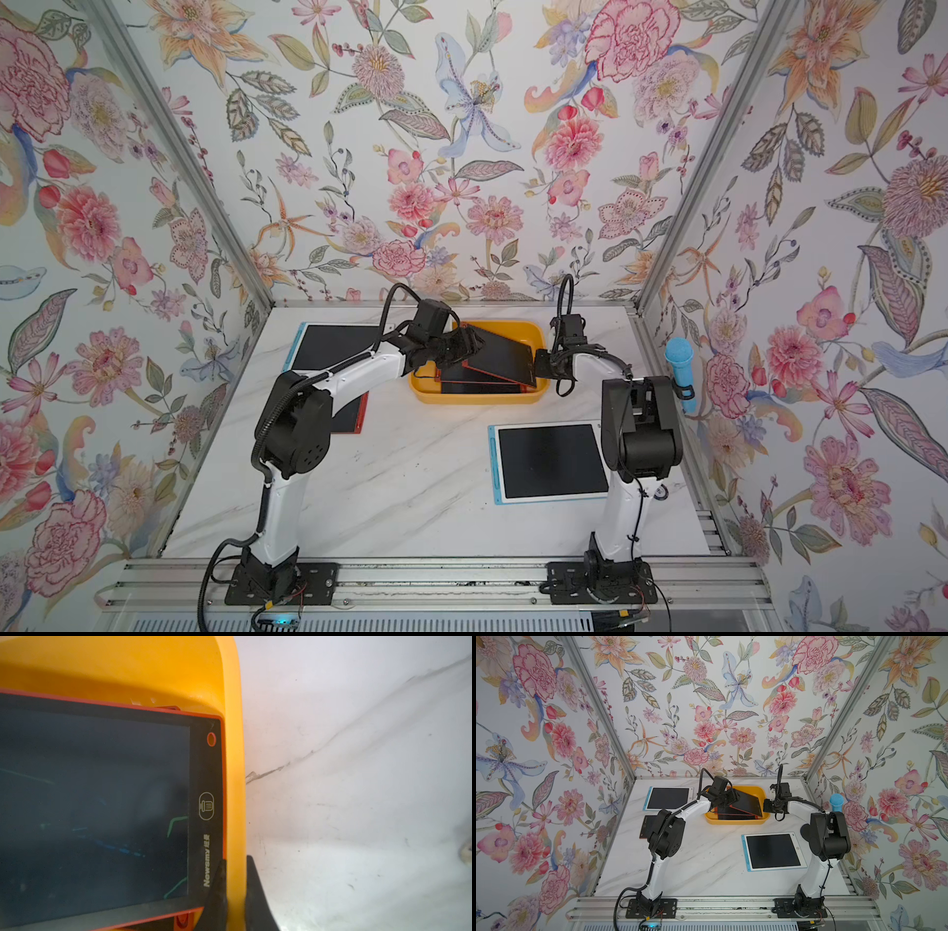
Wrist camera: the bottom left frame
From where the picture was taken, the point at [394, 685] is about 12 cm away.
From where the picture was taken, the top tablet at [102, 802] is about 10 cm away.
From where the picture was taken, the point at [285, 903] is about 13 cm away.
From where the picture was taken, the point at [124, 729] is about 11 cm away.
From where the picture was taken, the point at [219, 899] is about 7 cm away.
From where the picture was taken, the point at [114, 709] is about 11 cm away.
